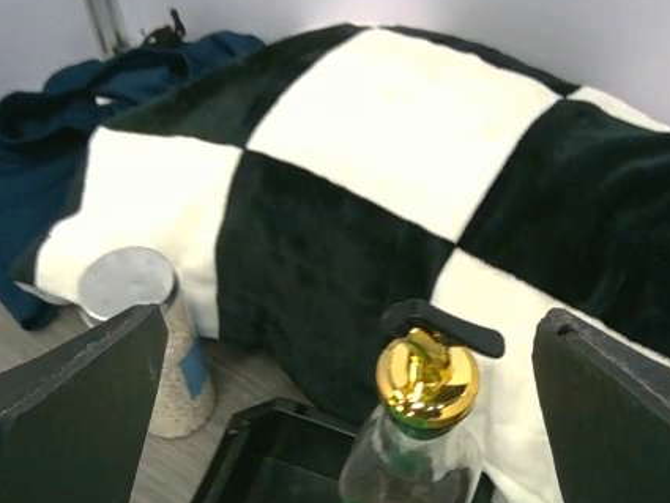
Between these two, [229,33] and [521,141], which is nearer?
[521,141]

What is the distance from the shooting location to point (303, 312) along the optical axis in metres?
0.421

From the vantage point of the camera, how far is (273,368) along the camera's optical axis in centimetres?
53.5

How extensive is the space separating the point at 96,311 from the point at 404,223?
0.182 m

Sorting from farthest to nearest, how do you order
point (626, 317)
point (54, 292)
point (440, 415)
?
point (54, 292) > point (626, 317) > point (440, 415)

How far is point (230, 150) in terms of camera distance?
43.9 cm

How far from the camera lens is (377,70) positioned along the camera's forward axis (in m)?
0.445

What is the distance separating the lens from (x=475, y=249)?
0.363 m

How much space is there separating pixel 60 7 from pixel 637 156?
0.683m

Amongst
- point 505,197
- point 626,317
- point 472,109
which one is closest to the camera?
point 626,317

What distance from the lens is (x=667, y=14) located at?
0.471 m

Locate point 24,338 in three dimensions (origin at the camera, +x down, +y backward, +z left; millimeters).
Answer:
(70, -560, 251)

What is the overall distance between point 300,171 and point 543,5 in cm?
25.8

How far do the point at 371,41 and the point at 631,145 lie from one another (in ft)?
0.620

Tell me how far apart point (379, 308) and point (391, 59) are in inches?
6.81

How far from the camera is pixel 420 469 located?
0.254 m

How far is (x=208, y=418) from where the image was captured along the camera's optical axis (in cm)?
50.8

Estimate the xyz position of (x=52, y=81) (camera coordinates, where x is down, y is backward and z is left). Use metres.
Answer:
(-0.178, -0.714, 0.294)

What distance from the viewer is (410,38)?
0.485m

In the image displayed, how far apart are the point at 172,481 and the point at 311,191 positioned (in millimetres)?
232

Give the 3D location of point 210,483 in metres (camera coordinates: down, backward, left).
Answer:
(0.147, -0.439, 0.079)

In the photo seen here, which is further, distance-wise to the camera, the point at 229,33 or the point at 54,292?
the point at 229,33

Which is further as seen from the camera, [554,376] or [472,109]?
[472,109]
